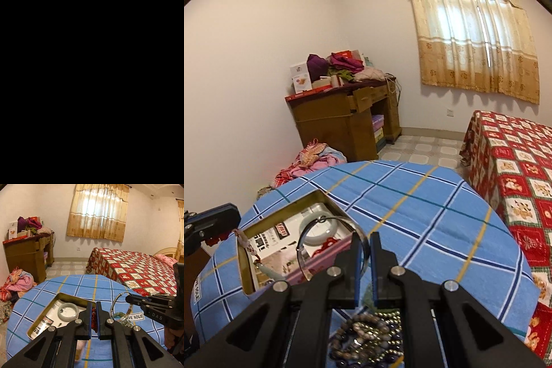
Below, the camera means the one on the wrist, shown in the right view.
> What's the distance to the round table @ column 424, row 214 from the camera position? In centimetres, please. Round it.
28
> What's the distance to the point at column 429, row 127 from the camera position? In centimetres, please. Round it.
209
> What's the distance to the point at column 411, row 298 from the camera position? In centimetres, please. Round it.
6
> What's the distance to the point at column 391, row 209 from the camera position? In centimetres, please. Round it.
31
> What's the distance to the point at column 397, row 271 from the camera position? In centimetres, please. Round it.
8
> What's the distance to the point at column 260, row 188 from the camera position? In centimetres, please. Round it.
117
